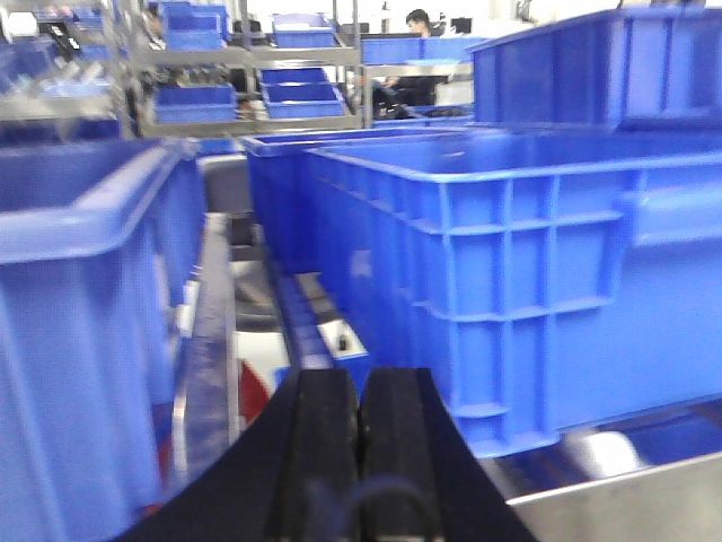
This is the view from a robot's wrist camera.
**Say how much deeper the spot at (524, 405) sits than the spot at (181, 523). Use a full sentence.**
The extra depth of the spot at (524, 405) over the spot at (181, 523) is 245 mm.

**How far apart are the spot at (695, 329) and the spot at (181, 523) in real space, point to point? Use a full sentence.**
A string stretched from the spot at (695, 329) to the spot at (181, 523) would measure 357 mm.

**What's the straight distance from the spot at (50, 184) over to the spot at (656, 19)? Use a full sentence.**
From the spot at (50, 184) to the spot at (656, 19) it is 821 mm.

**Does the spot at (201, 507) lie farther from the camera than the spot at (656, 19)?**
No

